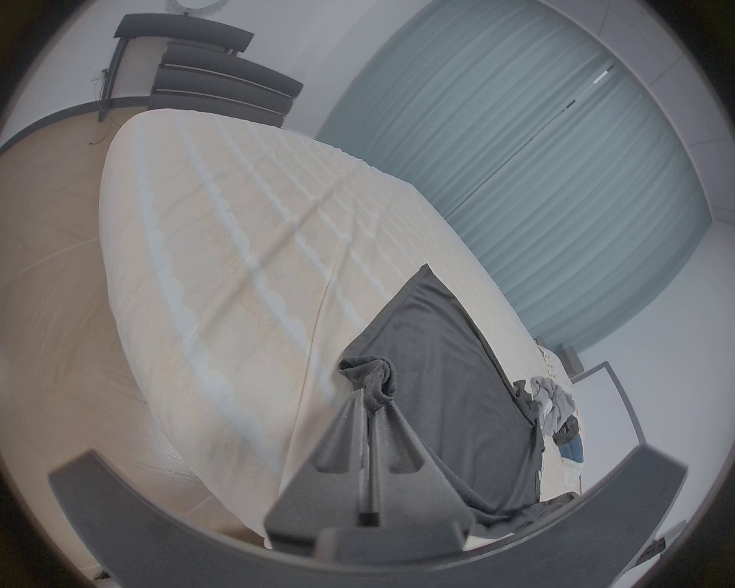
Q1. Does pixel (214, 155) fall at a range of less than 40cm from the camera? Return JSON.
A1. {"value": true}

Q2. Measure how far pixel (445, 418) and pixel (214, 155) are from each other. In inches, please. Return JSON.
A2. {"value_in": 18.3}

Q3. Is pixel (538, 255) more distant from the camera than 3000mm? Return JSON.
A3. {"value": false}

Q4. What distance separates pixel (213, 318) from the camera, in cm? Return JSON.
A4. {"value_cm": 12.0}

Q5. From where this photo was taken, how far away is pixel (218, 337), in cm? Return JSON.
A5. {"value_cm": 11.6}

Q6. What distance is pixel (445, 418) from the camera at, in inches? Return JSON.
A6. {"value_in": 7.9}

